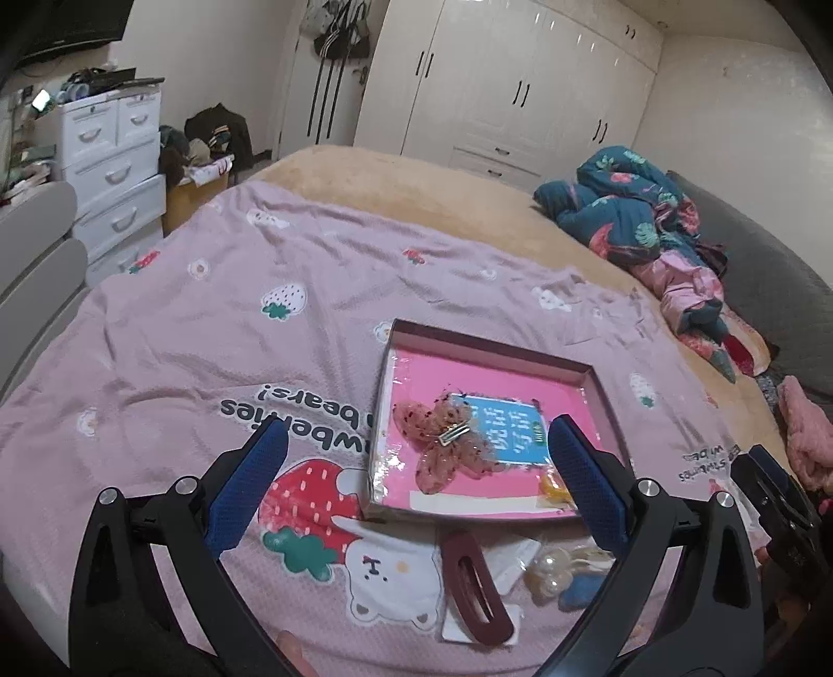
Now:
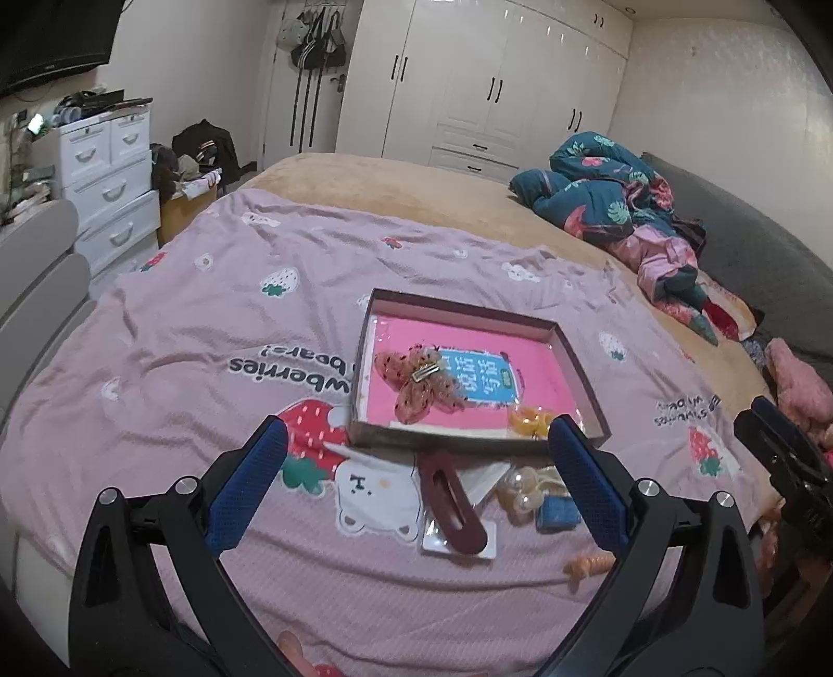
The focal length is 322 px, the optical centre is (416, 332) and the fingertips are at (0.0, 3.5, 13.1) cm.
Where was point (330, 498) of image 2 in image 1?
[340, 585]
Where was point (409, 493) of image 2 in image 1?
[430, 577]
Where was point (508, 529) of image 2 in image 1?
[531, 610]
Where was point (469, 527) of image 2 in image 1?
[496, 621]
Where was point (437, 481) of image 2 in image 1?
[462, 568]
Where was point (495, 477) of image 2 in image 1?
[525, 559]
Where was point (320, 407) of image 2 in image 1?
[328, 469]
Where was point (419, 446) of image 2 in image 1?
[442, 522]
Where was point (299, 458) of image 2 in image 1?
[303, 535]
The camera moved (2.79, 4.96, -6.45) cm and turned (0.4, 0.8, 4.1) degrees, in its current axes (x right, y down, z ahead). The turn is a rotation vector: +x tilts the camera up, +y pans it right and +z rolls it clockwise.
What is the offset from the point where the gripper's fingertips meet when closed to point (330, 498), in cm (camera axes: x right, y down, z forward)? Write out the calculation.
Same point in image 1: (340, 585)
Lens distortion: too large to triangulate
Depth by eye ≈ 24.0 cm
Right of the camera ≈ -7.3 cm
Down from the camera ≈ 14.2 cm
From the fingertips = (right, down, depth) − fingertips = (-7.3, 14.2, 24.0) − (0.0, 3.5, 13.1) = (-7.3, 10.7, 10.9) cm
Between the fingers? no
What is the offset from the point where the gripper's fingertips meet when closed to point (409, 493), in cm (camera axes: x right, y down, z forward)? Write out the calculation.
Same point in image 1: (430, 577)
Lens distortion: too large to triangulate
Depth by eye ≈ 26.2 cm
Right of the camera ≈ -0.6 cm
Down from the camera ≈ 14.5 cm
From the fingertips = (right, down, depth) − fingertips = (-0.6, 14.5, 26.2) − (0.0, 3.5, 13.1) = (-0.6, 11.0, 13.1) cm
Between the fingers? no
